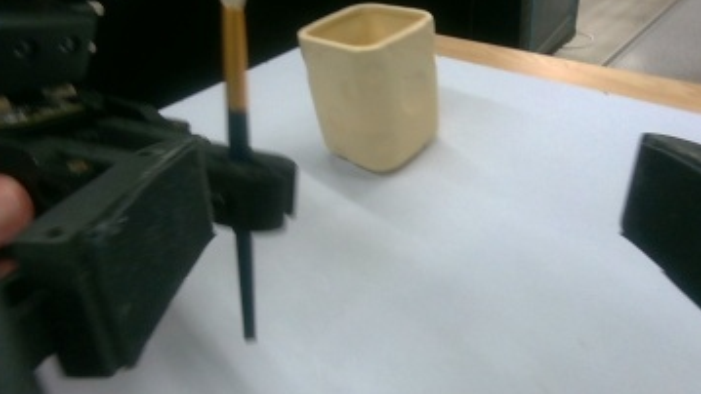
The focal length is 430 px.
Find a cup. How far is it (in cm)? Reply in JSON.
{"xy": [356, 98], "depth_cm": 30.4}
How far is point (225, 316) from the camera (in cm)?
25.6
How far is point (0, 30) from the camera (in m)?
0.153
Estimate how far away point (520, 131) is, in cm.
37.8
